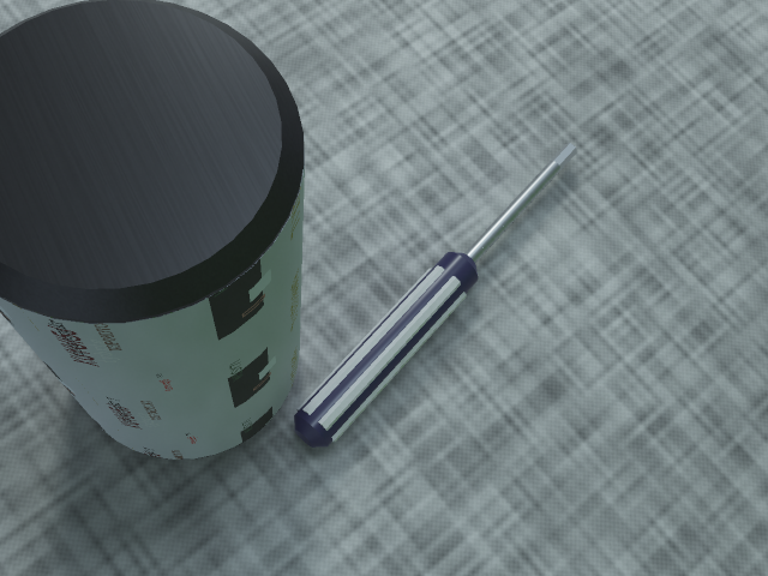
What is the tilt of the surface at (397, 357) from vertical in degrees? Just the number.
38
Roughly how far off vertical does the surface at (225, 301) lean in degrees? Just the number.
0
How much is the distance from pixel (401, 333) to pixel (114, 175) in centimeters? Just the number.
13
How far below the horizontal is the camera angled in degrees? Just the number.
67
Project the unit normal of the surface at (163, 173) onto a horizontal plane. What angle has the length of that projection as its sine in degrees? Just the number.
0
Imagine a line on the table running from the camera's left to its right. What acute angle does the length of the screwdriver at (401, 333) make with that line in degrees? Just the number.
49
